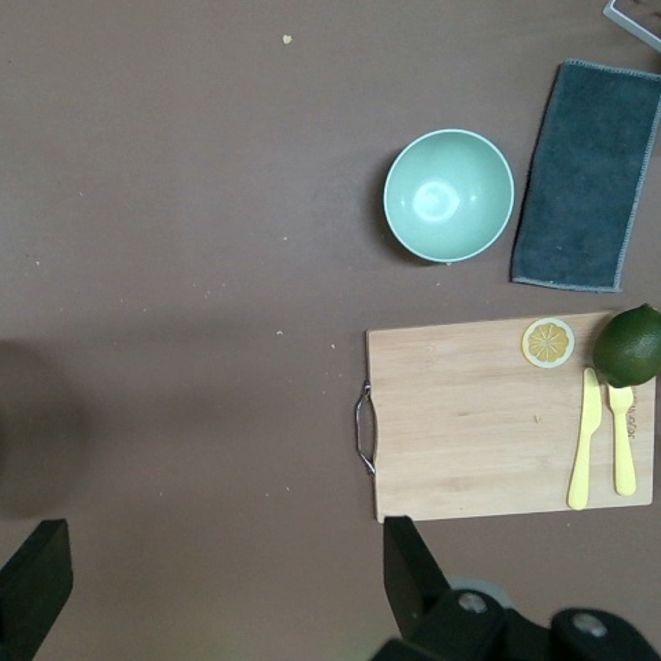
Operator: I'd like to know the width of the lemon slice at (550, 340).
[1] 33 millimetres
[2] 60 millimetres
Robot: 2
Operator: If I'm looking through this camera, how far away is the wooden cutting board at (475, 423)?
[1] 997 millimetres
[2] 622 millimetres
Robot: 2
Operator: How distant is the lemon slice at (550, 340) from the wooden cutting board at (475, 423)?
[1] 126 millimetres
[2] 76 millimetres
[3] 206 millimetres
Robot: 1
